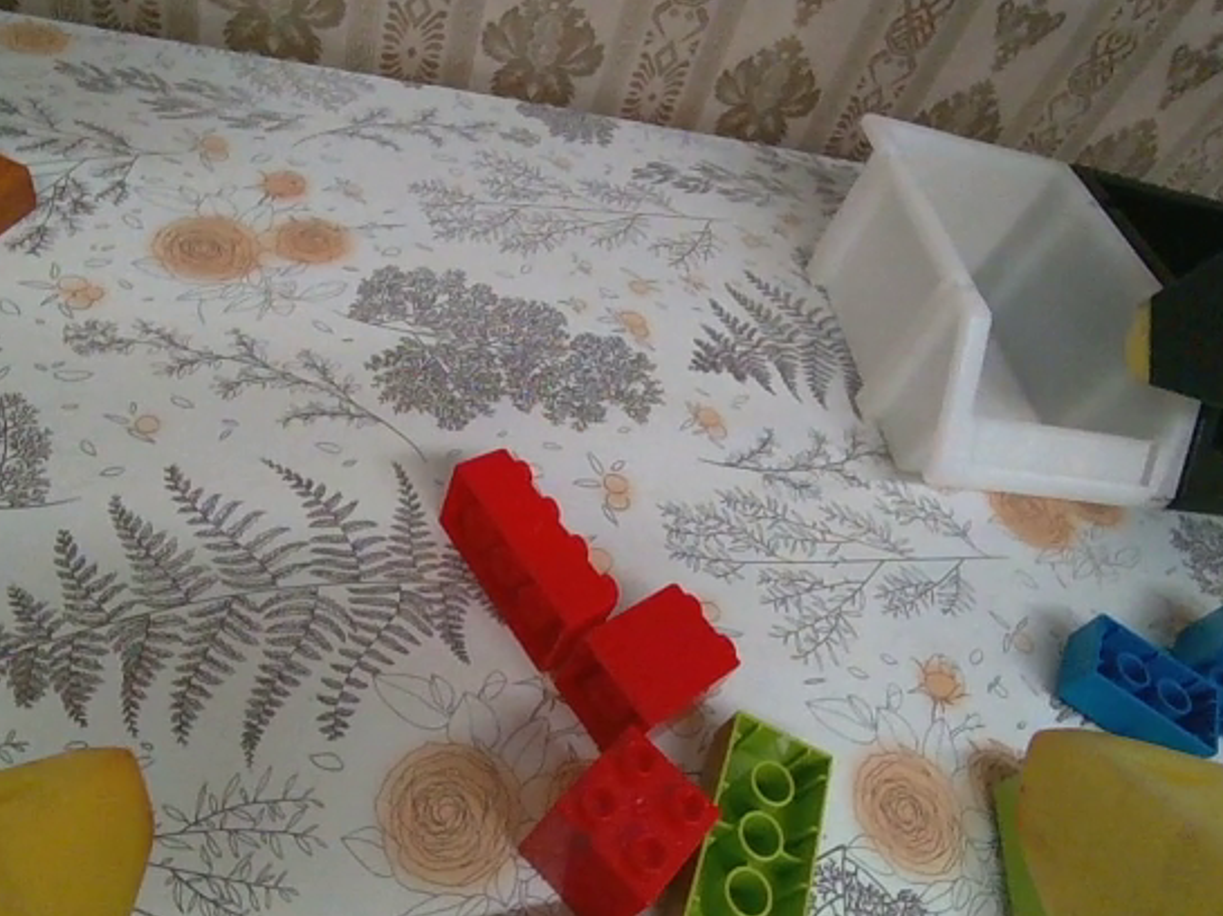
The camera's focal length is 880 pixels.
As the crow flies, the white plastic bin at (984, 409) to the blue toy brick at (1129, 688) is 159 mm.
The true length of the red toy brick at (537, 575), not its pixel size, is 64 mm.
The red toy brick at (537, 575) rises 32 mm from the table.
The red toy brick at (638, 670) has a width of 32 mm.
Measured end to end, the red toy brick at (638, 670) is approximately 48 mm.
